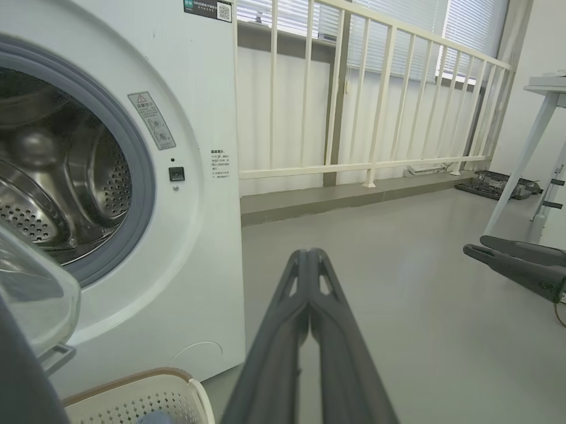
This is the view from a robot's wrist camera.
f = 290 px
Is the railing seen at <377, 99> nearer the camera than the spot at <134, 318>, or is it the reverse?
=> The spot at <134, 318>, I think.
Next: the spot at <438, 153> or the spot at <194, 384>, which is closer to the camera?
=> Looks like the spot at <194, 384>.
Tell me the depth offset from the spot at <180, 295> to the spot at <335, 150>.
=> That's about 1.18 m.
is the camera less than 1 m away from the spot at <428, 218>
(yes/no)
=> no
